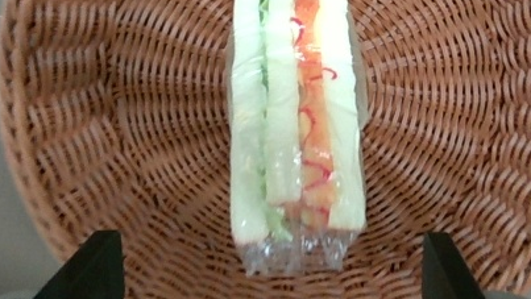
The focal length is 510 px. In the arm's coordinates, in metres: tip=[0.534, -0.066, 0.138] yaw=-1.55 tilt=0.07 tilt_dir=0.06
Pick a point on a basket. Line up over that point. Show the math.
Basket: pixel (509, 83)
Going straight down, the gripper lands at: (277, 233)
Gap right in the image ≈ 0.119 m
Gap up in the image ≈ 0.037 m
Image right, in the arm's axes = (cos(yaw), sin(yaw)) = (cos(-1.55), sin(-1.55)) = (0.021, -1.000)
Image up, in the arm's axes = (-sin(yaw), cos(yaw)) = (1.000, 0.021)
Move = gap right × image right + gap up × image up = 0.119 × (0.021, -1.000) + 0.037 × (1.000, 0.021) = (0.039, -0.118) m
Goal = tip + move = (0.534, -0.066) + (0.039, -0.118) = (0.573, -0.184) m
Distance to move = √(0.039² + (-0.118)²) = 0.124 m
Lined up already (within 0.02 m)? 0.124 ≥ 0.02, so no
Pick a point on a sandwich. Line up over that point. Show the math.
Sandwich: pixel (294, 102)
Going straight down, the gripper lands at: (277, 233)
Gap right in the image ≈ 0.005 m
Gap up in the image ≈ 0.041 m
Image right, in the arm's axes = (cos(yaw), sin(yaw)) = (cos(-1.55), sin(-1.55)) = (0.021, -1.000)
Image up, in the arm's axes = (-sin(yaw), cos(yaw)) = (1.000, 0.021)
Move = gap right × image right + gap up × image up = 0.005 × (0.021, -1.000) + 0.041 × (1.000, 0.021) = (0.041, -0.004) m
Goal = tip + move = (0.534, -0.066) + (0.041, -0.004) = (0.575, -0.070) m
Distance to move = √(0.041² + (-0.004)²) = 0.041 m
Lined up already (within 0.02 m)? 0.041 ≥ 0.02, so no
